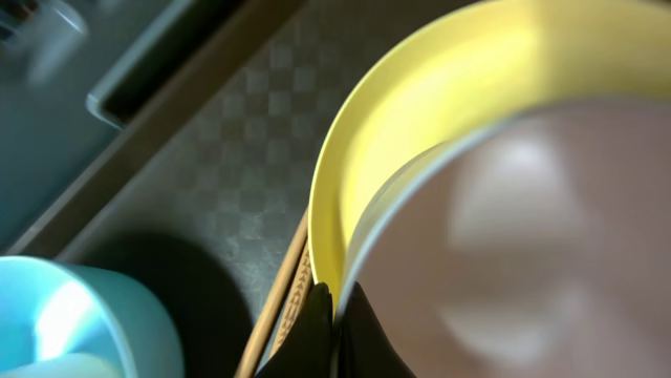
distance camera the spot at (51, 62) 5.2 in, roughly.
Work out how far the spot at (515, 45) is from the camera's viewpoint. 5.7 in, roughly.
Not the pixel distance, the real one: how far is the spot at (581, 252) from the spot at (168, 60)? About 7.8 in.
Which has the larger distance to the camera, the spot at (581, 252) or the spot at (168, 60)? The spot at (168, 60) is the farther one.
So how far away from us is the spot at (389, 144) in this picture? Maybe 6.0 in.
